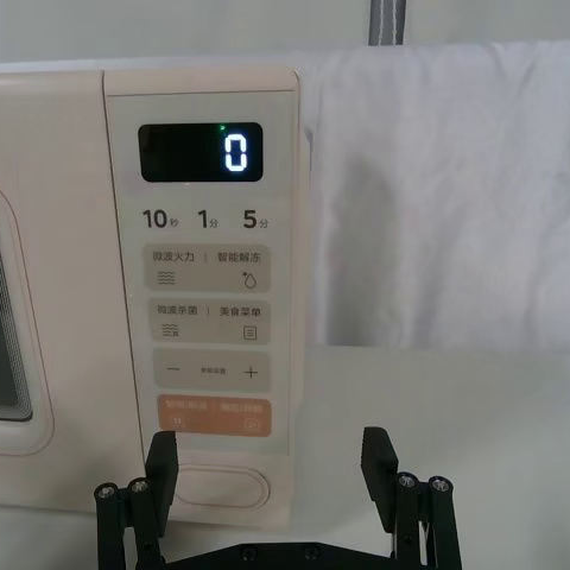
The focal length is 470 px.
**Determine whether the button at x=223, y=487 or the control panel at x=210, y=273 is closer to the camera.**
control panel

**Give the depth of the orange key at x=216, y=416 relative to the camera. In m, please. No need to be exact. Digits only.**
0.24

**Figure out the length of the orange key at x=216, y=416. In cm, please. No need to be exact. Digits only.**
6

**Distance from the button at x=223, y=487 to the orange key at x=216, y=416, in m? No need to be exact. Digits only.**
0.05

